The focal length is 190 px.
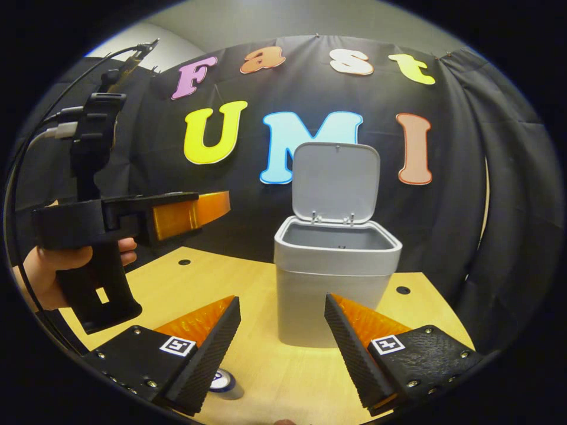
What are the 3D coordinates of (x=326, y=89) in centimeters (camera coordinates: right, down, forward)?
(16.0, -51.8, 54.2)

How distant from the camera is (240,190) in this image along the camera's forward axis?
0.679 m

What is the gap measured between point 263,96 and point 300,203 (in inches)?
20.88

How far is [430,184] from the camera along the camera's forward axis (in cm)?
53.4

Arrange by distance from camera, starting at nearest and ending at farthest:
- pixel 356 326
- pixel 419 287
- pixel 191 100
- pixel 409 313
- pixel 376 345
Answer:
pixel 376 345
pixel 356 326
pixel 409 313
pixel 419 287
pixel 191 100

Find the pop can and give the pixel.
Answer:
[224,383]

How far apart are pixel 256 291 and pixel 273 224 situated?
27.9 centimetres

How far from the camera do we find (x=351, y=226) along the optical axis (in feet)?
1.338

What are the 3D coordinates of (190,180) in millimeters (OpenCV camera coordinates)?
(-392, -154, 719)

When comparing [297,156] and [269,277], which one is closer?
[297,156]

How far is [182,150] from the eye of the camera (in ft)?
2.296

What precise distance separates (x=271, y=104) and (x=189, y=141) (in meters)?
0.381

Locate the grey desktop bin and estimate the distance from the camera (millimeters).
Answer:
(336, 289), 261 millimeters

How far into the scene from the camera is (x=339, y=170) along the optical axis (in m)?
0.382

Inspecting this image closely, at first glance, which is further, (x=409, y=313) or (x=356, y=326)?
(x=409, y=313)

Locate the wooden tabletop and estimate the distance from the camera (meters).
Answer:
(198,283), 0.548 meters

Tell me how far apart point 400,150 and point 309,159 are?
39.5cm

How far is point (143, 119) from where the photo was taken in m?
0.718

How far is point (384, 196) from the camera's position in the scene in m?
0.581

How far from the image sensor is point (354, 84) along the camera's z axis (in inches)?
20.26
